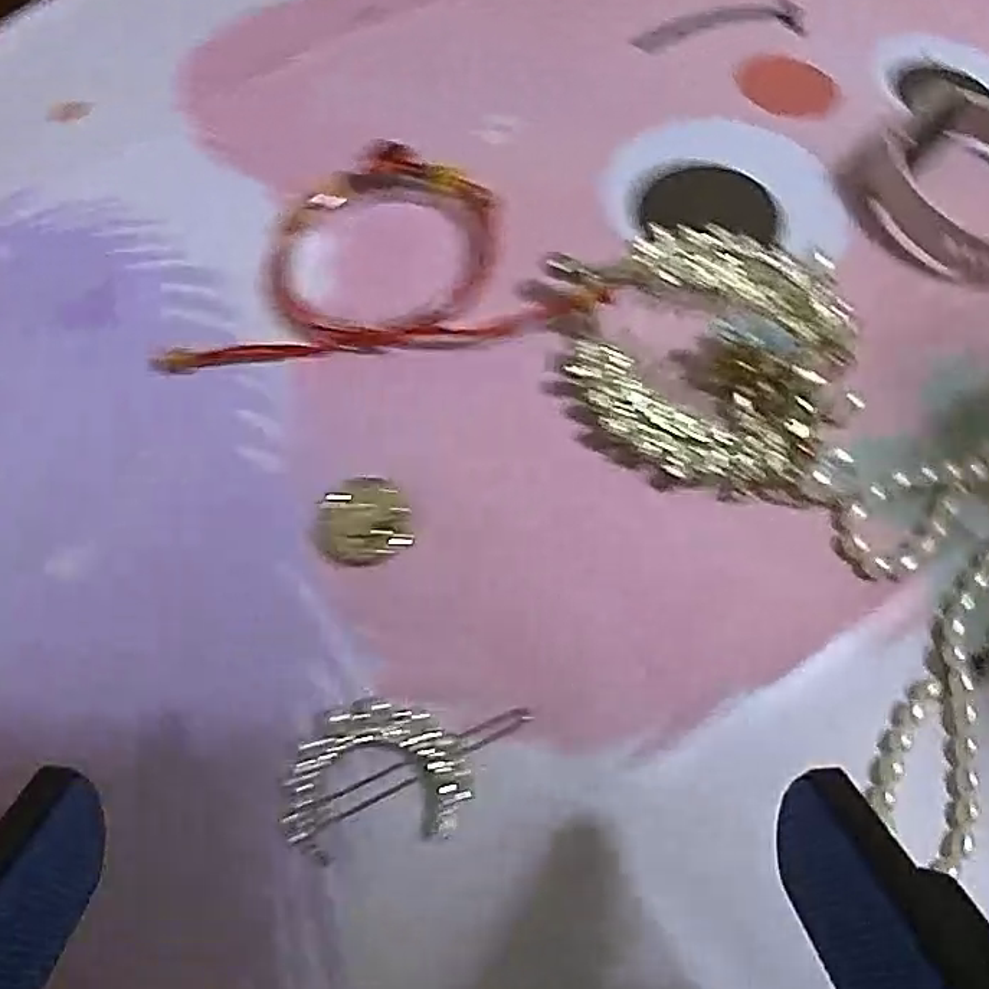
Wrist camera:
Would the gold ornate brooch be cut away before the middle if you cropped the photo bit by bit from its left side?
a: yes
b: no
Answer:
b: no
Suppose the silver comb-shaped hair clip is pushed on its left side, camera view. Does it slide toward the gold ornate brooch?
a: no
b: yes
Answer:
b: yes
